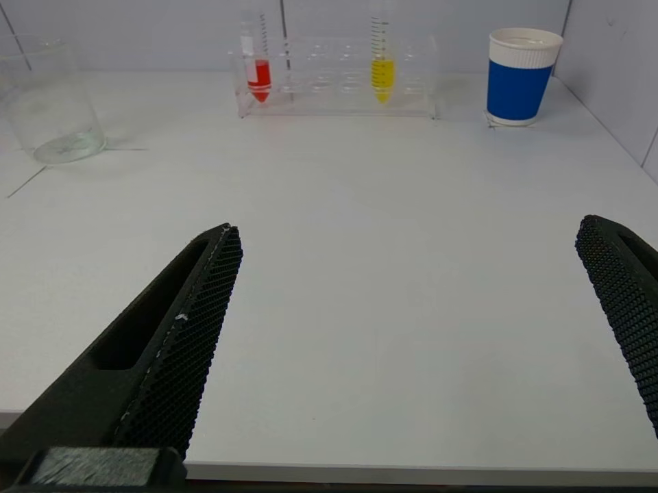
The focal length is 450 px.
Which is nearer to us in this shot, pixel <335, 349> or the table at pixel <371, 240>? pixel <335, 349>
Need depth of pixel <173, 213> from the camera. I need it in mm. 395 mm
Work out which of pixel <284, 318> and pixel <94, 151> is closer to the camera. pixel <284, 318>
the depth at pixel <79, 390> (mm)? 75 mm
